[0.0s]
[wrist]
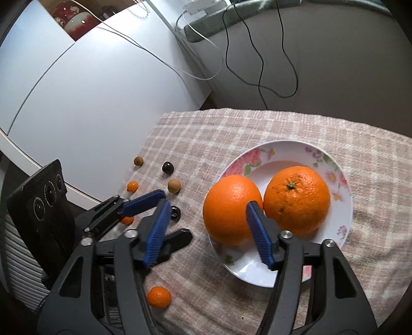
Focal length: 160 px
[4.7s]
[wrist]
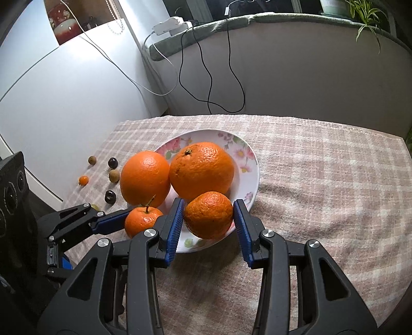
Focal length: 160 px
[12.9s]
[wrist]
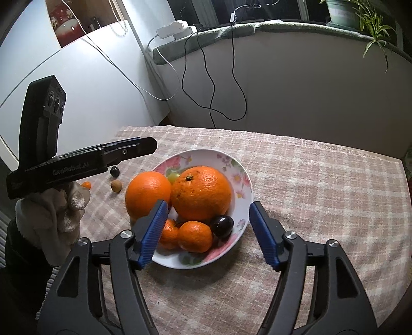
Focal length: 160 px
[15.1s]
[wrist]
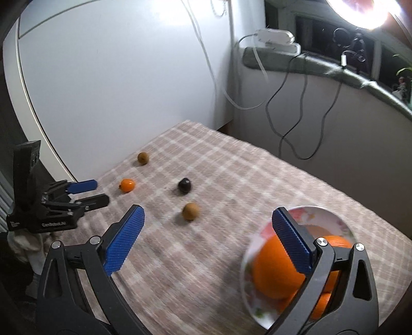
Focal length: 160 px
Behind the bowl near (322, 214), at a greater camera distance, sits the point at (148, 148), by 195 millimeters.
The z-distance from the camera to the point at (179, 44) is 334 millimeters.
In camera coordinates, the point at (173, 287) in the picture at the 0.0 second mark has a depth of 184 millimeters.
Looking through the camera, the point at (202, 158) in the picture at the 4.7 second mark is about 159 millimeters away.
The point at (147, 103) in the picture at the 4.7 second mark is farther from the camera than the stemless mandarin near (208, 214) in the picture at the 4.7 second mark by 523 millimeters.
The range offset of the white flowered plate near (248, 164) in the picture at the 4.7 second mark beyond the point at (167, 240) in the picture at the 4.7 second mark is 106 millimeters.
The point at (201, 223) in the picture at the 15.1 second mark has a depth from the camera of 225 millimeters.
